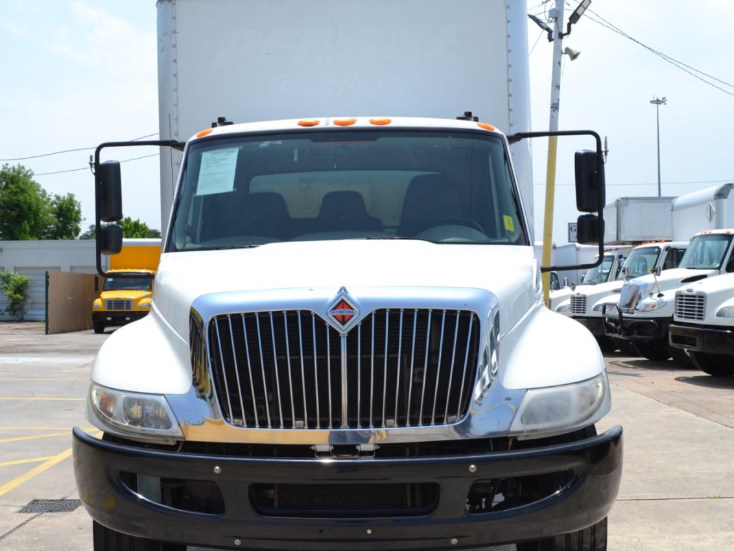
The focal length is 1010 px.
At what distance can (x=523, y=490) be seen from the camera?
374cm

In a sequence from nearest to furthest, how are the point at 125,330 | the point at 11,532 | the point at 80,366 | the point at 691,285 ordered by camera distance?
the point at 125,330 → the point at 11,532 → the point at 691,285 → the point at 80,366

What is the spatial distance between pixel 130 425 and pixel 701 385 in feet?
37.2

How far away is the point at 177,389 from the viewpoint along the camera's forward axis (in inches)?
149

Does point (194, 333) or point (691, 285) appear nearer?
point (194, 333)

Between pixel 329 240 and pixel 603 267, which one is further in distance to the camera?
pixel 603 267

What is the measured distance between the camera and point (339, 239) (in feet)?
15.7

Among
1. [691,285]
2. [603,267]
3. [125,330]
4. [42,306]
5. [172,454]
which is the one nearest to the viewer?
[172,454]

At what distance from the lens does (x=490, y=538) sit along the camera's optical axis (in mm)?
3615

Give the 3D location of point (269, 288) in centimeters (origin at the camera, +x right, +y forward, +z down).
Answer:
(-38, 386, 5)

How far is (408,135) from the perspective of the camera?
5.26 m

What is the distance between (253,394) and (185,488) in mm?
450

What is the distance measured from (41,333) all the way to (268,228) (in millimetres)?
30071

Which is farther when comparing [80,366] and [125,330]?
[80,366]

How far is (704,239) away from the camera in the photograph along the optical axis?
17.2m

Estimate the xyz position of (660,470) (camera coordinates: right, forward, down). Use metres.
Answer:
(2.19, 7.57, 1.46)

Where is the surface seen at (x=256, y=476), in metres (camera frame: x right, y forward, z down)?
(-0.39, 3.55, 0.71)

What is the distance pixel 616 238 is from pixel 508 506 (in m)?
20.3

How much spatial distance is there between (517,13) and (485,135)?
6.29 feet

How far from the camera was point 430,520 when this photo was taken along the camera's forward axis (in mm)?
3573

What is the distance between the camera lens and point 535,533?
144 inches

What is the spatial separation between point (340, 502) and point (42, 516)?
3.40 m

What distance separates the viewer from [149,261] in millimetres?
32952
